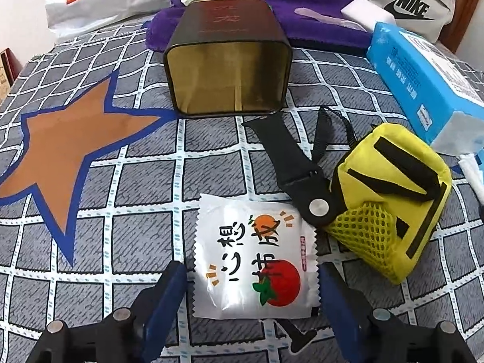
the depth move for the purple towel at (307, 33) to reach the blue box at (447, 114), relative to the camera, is closer
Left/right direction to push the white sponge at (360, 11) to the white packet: left.
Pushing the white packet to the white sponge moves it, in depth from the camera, farther
